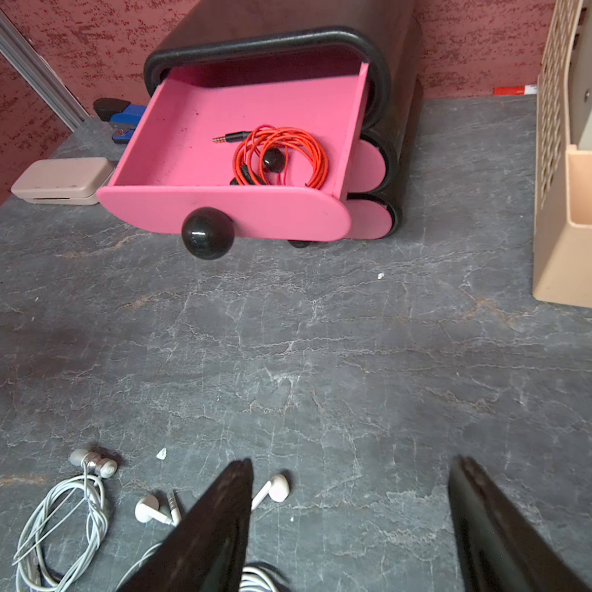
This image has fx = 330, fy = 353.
The Euclidean distance from the gripper fingertips to the pink top drawer near 278,209 is 14.0cm.
